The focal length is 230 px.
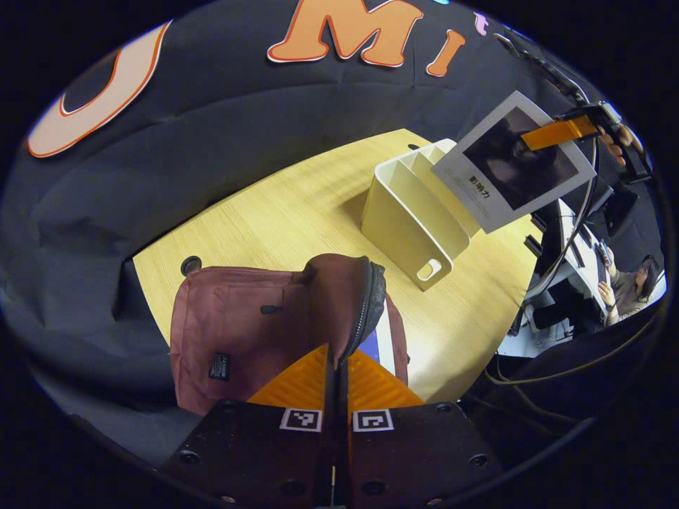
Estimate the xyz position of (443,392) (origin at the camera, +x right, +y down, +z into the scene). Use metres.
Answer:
(0.216, 0.317, 0.345)

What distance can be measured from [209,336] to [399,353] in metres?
0.319

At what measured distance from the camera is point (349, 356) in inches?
4.68

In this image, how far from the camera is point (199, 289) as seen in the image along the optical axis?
0.999ft

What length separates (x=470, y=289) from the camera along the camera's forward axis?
19.00 inches

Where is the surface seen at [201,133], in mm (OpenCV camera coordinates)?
(-233, -239, 282)

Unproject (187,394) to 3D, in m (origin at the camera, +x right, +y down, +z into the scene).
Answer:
(-0.230, 0.243, 0.222)

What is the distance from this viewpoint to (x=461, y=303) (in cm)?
45.9

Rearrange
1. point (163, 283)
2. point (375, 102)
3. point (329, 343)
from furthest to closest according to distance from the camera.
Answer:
point (375, 102)
point (163, 283)
point (329, 343)

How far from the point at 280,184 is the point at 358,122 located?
1.040 ft

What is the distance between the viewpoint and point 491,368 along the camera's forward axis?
1.197 ft

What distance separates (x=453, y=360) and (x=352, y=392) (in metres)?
0.425

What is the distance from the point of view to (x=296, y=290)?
358 mm

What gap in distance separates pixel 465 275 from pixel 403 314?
21.3 centimetres

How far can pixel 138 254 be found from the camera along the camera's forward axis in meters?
0.397

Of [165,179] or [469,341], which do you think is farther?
[469,341]

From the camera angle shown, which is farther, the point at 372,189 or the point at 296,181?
the point at 296,181

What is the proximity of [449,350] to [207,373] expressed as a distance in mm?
457

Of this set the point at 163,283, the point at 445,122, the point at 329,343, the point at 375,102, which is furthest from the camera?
the point at 445,122

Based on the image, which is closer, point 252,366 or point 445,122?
point 252,366

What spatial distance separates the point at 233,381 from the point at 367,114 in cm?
78.1

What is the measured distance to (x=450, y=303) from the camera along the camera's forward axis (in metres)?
0.456

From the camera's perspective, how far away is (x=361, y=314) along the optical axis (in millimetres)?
132
